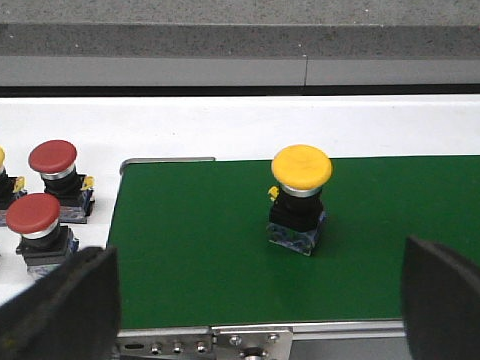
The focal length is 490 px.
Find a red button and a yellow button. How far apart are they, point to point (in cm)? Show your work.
Red button: pixel (54, 156), depth ≈ 40.6 cm
Yellow button: pixel (301, 166), depth ≈ 31.2 cm
Offset in the image plane ≈ 19.5 cm
Depth offset = 40.6 - 31.2 = 9.4 cm
Straight-line distance = √(offset in the image plane² + depth offset²) = √(19.5² + 9.4²) = 21.6 cm
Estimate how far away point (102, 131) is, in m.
0.543
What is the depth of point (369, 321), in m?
0.312
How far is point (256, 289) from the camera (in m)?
0.327
